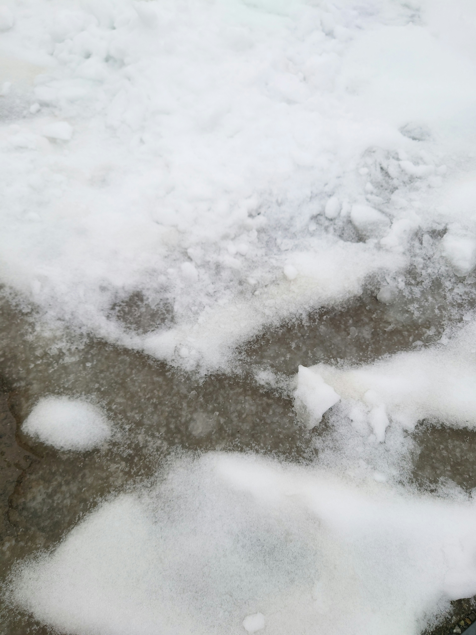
### Where along the depth axis is the small snowball located at column 67, row 423, counting from the camera?
~70.6 centimetres

